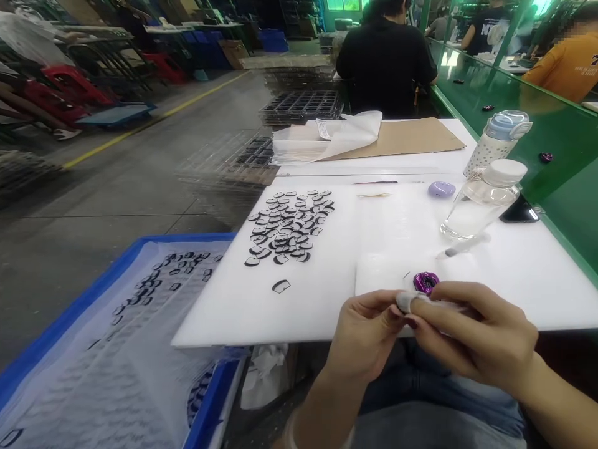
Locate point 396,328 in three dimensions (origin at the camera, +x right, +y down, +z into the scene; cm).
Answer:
(8.0, 12.2, 15.6)

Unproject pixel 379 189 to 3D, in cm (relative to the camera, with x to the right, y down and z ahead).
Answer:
(17.0, -10.7, 41.8)

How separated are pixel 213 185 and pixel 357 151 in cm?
71.2

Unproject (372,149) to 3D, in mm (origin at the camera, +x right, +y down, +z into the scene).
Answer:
(206, -301, 565)

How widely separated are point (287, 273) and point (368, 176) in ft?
1.138

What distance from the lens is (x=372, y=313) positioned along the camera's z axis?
18.2 centimetres

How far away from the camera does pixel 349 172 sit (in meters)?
0.513

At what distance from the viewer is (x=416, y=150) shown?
0.511m

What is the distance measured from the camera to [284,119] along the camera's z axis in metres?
1.199

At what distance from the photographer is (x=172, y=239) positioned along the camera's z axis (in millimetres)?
779

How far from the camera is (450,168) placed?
16.80 inches

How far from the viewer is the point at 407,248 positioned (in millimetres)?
290

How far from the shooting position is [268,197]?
0.499m

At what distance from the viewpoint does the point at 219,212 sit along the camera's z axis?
120.6cm

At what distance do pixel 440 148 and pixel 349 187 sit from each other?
354mm
